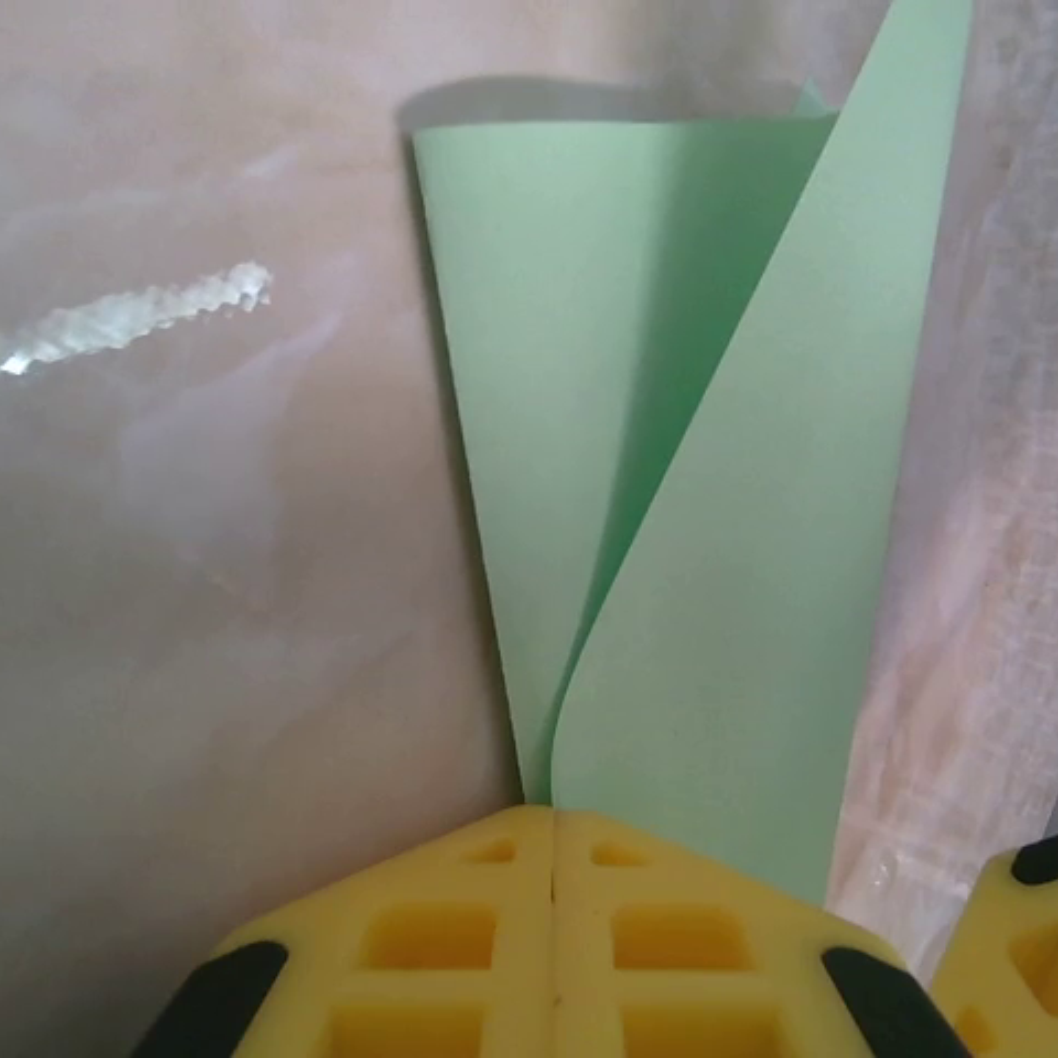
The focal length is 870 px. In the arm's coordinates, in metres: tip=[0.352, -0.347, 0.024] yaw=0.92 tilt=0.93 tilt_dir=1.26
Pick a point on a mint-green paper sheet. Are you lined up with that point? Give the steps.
Mint-green paper sheet: at (682, 303)
Going straight down, the gripper lands at: (511, 834)
Offset right in the image ≈ 0.018 m
Offset up in the image ≈ 0.059 m
Image right, in the arm's axes = (cos(yaw), sin(yaw)) = (cos(0.92), sin(0.92)) = (0.606, 0.796)
Image up, in the arm's axes = (-sin(yaw), cos(yaw)) = (-0.796, 0.606)
Move = offset right · image right + offset up · image up = 0.018 · (0.606, 0.796) + 0.059 · (-0.796, 0.606) = (-0.036, 0.050) m
Target = tip + move = (0.352, -0.347) + (-0.036, 0.050) = (0.316, -0.297) m
Length of the move = √((-0.036)² + 0.050²) = 0.062 m
Lined up (within 0.02 m)? 0.062 ≥ 0.02, so no
